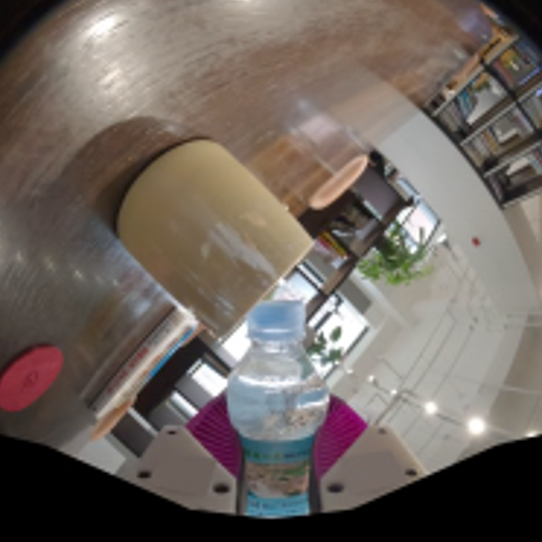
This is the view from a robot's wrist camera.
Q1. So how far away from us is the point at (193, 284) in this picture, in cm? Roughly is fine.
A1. Its depth is about 11 centimeters.

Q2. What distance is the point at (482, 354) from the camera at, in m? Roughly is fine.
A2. The camera is 2.94 meters from the point at (482, 354).

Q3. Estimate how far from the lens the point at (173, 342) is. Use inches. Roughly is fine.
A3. Somewhere near 17 inches.

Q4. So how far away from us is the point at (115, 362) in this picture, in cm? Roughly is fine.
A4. 32 centimeters, roughly.

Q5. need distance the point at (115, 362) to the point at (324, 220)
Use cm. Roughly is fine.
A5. 162 centimeters or so.

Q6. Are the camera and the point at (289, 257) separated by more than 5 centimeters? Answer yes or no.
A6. yes

